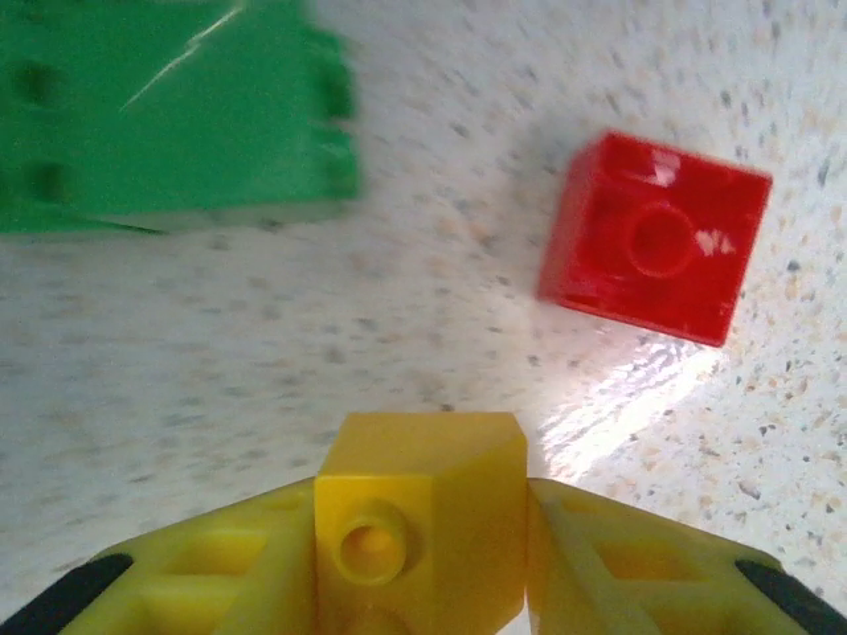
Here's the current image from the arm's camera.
- closer to viewer the red brick at [655, 238] vs the yellow brick at [421, 496]: the yellow brick
- the red brick at [655, 238] measured width: 3.5 cm
- camera range to the desk at [399, 332]: 11.4 cm
- true distance the yellow brick at [421, 496] to the red brick at [655, 238]: 6.1 cm
